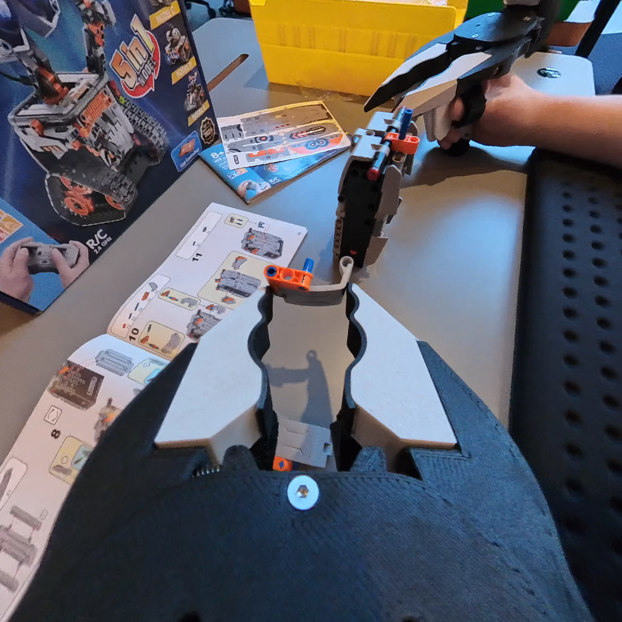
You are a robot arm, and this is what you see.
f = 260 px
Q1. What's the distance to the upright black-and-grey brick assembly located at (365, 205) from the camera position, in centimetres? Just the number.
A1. 20.1

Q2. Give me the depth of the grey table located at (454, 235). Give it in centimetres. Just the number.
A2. 28.2

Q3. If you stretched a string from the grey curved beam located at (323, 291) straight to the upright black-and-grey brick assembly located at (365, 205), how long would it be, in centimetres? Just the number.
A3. 10.5

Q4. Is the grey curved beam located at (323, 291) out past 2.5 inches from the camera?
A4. yes

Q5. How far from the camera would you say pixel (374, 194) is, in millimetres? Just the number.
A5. 190

